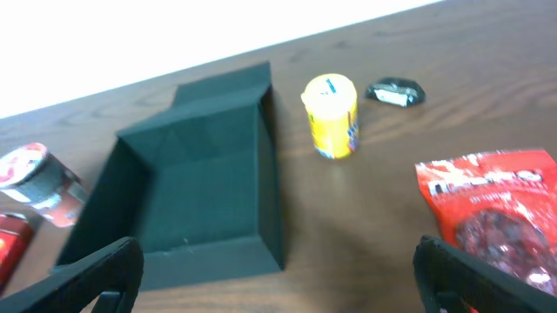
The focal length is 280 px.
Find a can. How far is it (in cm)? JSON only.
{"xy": [329, 96], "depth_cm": 29.8}
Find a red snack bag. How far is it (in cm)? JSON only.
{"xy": [490, 192], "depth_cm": 24.9}
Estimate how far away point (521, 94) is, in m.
0.354
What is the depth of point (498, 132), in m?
0.324
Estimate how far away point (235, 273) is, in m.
0.272
